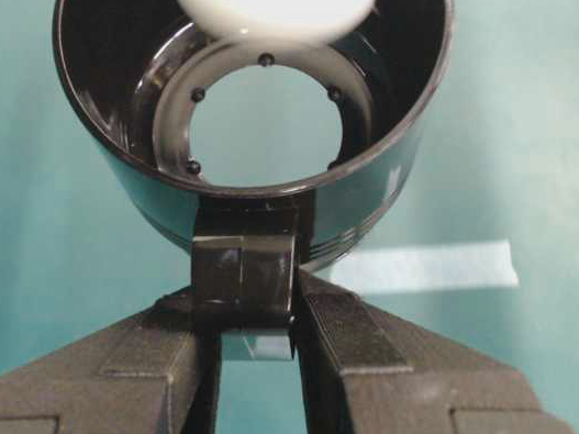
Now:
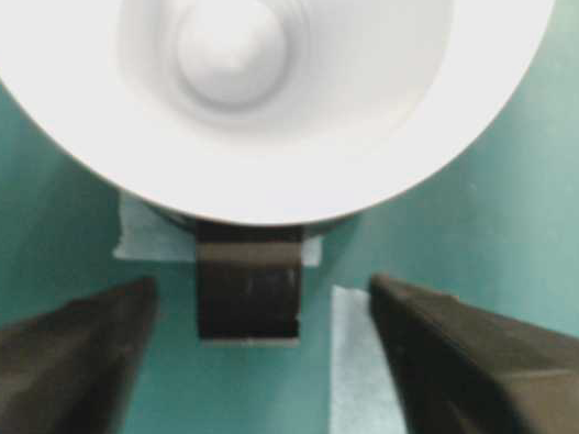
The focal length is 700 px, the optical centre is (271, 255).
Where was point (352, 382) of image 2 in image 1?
out of view
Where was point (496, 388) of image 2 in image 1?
on the gripper
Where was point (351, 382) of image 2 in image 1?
out of view
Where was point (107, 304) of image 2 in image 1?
on the gripper
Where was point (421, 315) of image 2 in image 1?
on the gripper
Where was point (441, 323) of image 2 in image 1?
on the gripper
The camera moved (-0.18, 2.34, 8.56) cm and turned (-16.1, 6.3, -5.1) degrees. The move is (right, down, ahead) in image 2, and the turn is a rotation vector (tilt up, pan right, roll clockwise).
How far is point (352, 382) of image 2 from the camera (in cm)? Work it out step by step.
Same point in image 1: out of view, so can't triangulate
Depth: about 16.9 cm
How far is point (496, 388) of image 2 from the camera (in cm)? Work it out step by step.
Same point in image 1: it moves with the camera, so can't triangulate
Depth: about 8.6 cm
